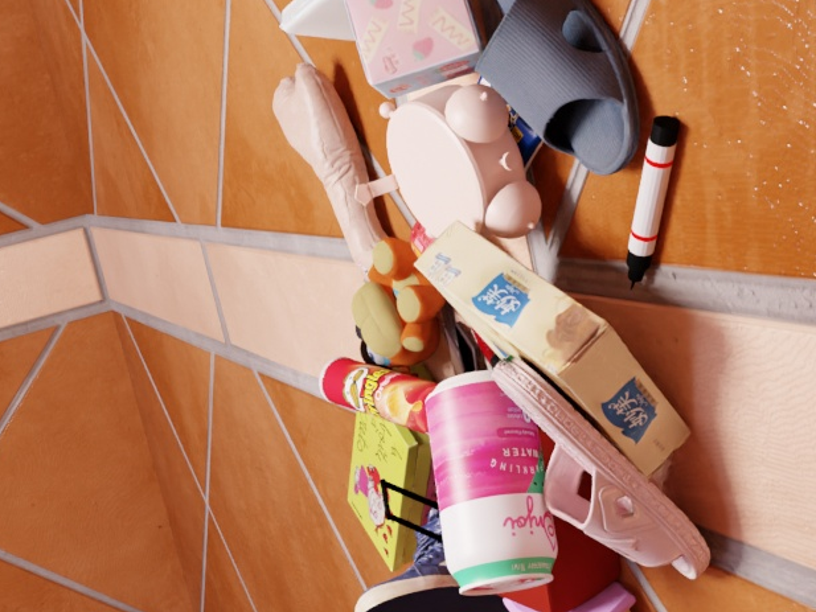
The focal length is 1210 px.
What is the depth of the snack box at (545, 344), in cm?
94.4
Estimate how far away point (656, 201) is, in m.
0.86
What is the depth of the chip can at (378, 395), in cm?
121.0
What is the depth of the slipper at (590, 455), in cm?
90.4
